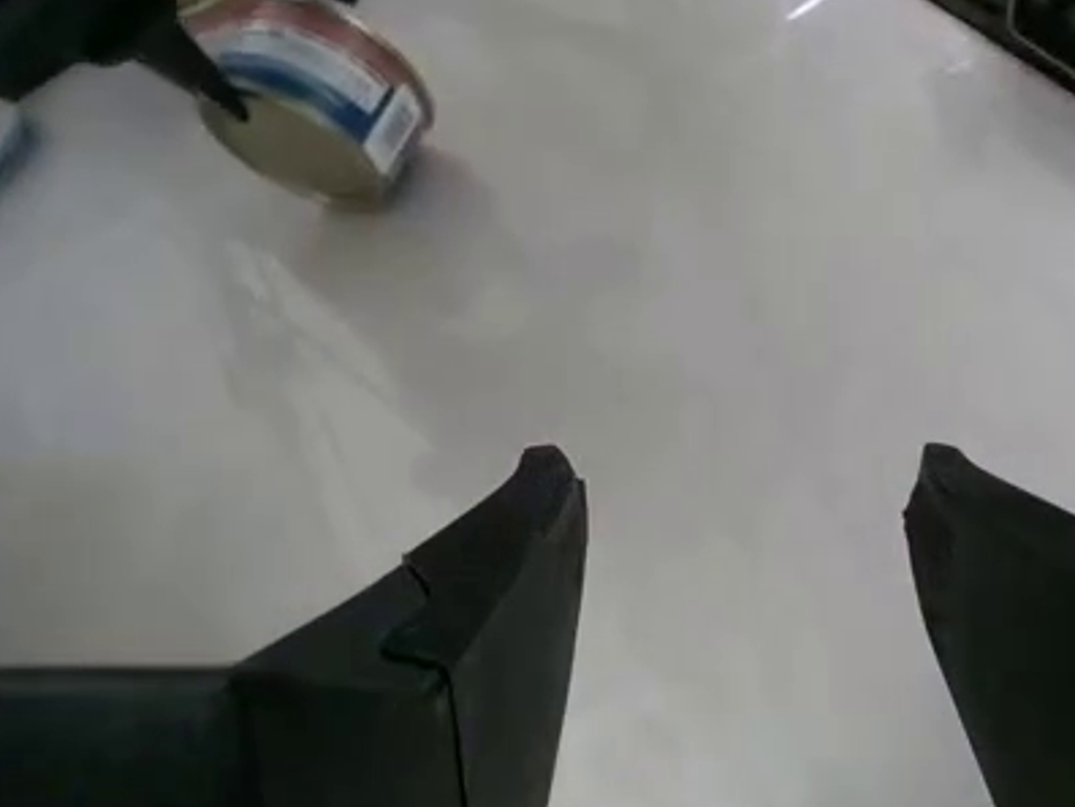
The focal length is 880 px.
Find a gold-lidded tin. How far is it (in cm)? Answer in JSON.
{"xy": [337, 99], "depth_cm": 32.2}
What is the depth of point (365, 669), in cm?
5.7
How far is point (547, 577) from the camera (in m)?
0.083
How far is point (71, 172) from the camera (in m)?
0.465
